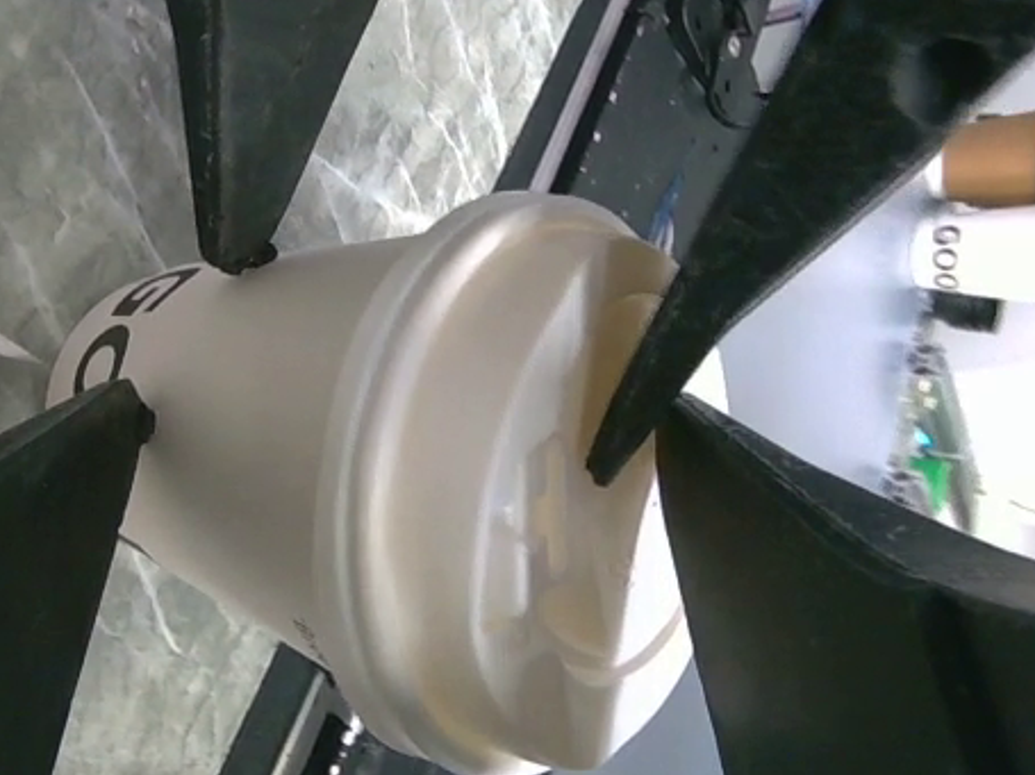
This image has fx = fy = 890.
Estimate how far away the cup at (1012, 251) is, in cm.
72.0
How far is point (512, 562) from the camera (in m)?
0.114
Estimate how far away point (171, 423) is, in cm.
14.6
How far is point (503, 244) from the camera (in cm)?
12.3
